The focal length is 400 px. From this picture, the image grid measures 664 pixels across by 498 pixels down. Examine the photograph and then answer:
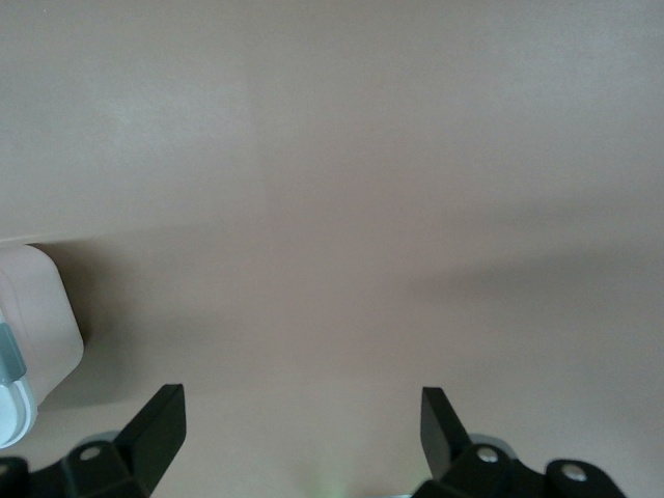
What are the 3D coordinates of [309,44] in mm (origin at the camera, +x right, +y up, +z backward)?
(-30, 245, -474)

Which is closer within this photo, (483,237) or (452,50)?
(452,50)

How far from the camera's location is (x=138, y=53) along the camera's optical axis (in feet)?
1.59

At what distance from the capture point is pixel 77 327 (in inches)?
22.31

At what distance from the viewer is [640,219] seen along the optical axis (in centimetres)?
51.0

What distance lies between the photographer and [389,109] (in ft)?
1.60

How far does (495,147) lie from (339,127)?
195 millimetres

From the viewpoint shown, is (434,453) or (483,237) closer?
(434,453)

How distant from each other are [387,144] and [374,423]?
40.6cm

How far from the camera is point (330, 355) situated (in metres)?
0.58

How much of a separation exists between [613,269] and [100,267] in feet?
2.29

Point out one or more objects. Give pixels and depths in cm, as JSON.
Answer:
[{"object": "box", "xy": [36, 312], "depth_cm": 48.1}]

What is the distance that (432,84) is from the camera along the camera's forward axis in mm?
480

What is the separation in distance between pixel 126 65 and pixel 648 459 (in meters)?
0.91

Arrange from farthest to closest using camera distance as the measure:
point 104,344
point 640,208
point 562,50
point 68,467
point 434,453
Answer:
point 104,344 → point 640,208 → point 562,50 → point 434,453 → point 68,467

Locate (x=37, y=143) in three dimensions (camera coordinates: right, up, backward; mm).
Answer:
(-386, 139, -517)

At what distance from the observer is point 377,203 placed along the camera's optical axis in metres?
0.52

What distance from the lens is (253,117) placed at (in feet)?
1.63
